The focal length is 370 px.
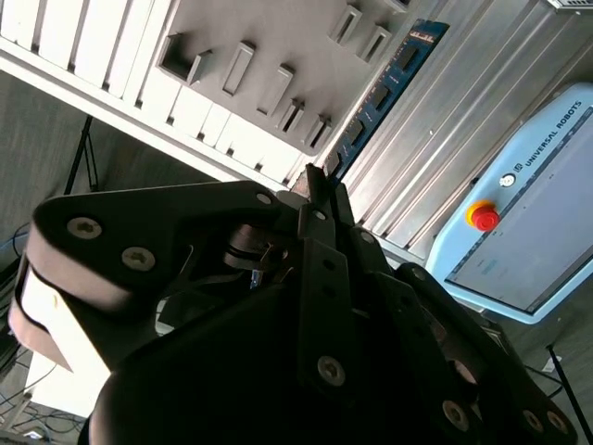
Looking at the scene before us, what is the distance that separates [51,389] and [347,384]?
239.1 cm

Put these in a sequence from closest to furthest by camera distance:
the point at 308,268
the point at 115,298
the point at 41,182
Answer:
the point at 115,298, the point at 308,268, the point at 41,182

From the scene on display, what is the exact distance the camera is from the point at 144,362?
0.06 m

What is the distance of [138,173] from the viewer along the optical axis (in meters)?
1.38

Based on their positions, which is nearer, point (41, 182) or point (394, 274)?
point (394, 274)

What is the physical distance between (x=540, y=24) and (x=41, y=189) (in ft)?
5.45

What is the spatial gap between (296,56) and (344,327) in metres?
0.37

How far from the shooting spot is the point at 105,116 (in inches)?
17.38

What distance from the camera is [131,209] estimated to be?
8.6cm

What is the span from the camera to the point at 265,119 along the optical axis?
16.95 inches

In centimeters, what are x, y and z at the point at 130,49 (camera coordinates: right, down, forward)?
(-18.3, -18.9, 40.4)

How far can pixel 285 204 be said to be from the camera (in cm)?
13.6

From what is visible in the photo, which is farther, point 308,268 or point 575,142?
point 575,142

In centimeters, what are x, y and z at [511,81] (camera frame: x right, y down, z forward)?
(24.5, -15.7, 41.1)

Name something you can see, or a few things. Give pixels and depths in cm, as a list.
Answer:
- thin blue-green circuit-board ram stick (380, 96): 15.7 cm

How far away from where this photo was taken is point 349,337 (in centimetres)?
7.8

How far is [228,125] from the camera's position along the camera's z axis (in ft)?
1.46

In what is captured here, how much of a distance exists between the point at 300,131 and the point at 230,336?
389mm
